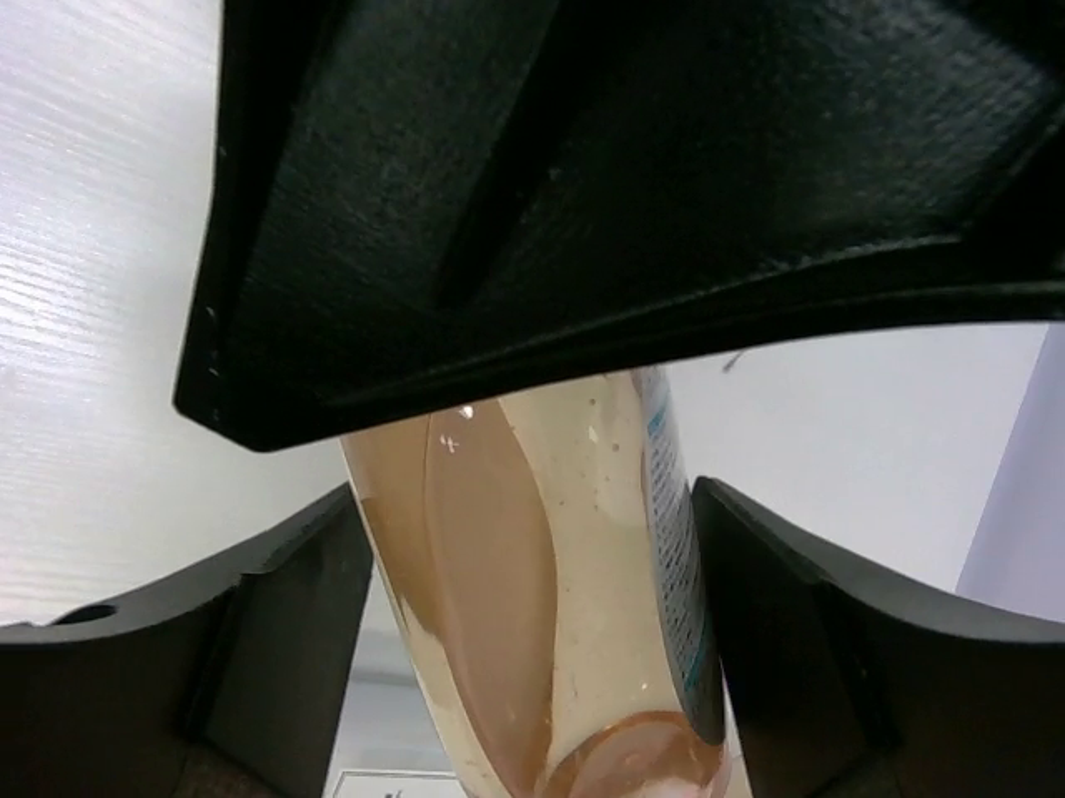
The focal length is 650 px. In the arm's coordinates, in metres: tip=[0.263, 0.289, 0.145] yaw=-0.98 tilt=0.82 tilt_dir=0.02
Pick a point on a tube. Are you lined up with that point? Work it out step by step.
Tube: pixel (533, 582)
Spot straight below the gripper: (531, 490)
Gap right in the image ≈ -0.024 m
Gap up in the image ≈ 0.003 m
Image right, in the arm's axes = (cos(yaw), sin(yaw)) = (cos(-0.98), sin(-0.98)) = (0.557, -0.830)
Image up, in the arm's axes = (-sin(yaw), cos(yaw)) = (0.830, 0.557)
Move = gap right · image right + gap up · image up = -0.024 · (0.557, -0.830) + 0.003 · (0.830, 0.557) = (-0.011, 0.022) m
Goal = tip + move = (0.263, 0.289) + (-0.011, 0.022) = (0.252, 0.311) m
Distance to move = √((-0.011)² + 0.022²) = 0.025 m
Lined up (within 0.02 m)? 0.025 ≥ 0.02, so no
